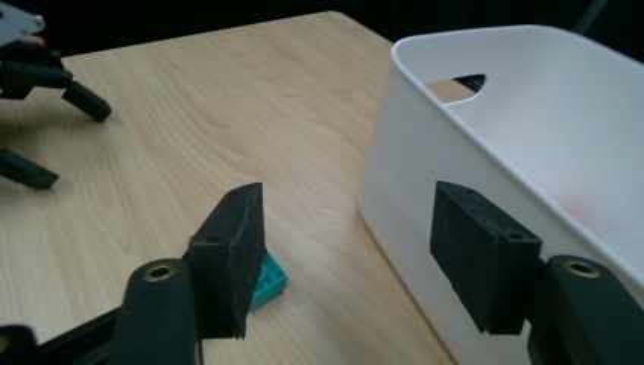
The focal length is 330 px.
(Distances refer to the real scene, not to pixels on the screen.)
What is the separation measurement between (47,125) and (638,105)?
50.1cm

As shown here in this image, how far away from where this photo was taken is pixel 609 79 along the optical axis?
9.32 inches

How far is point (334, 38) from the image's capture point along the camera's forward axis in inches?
21.11

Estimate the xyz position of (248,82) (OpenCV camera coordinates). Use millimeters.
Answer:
(-92, -128, 418)

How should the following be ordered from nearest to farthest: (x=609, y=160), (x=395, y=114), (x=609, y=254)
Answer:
(x=609, y=254)
(x=395, y=114)
(x=609, y=160)

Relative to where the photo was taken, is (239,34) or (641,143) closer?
(641,143)

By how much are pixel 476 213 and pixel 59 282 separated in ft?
0.881

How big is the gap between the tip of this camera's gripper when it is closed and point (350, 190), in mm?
204

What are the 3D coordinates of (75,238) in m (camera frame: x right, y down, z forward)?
(-0.187, 0.041, 0.249)

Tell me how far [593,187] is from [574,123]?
53mm

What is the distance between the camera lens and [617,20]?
148.2 centimetres

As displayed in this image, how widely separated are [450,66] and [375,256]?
0.517ft

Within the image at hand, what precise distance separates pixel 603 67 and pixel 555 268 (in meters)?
0.255

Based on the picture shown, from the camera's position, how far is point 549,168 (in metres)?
0.287

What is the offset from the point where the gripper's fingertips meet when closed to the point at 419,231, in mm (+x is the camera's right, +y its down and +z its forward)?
(53, 22, 93)

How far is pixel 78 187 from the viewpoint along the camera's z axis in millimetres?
280

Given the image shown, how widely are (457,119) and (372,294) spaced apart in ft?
0.491

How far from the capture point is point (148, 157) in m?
0.313

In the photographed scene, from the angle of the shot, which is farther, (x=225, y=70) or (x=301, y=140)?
(x=225, y=70)

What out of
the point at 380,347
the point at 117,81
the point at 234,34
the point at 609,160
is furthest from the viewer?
the point at 234,34

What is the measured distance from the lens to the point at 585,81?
249 millimetres

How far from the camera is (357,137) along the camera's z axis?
0.371 metres

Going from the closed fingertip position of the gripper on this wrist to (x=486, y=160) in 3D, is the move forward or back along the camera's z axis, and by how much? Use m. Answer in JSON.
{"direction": "forward", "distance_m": 0.029}

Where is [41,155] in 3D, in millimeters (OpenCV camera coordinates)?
(-255, -25, 299)

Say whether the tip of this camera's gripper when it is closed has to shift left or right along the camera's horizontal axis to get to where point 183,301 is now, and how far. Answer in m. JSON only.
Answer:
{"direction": "left", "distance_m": 0.033}

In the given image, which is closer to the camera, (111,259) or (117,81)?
(111,259)

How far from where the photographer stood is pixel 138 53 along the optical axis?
434mm
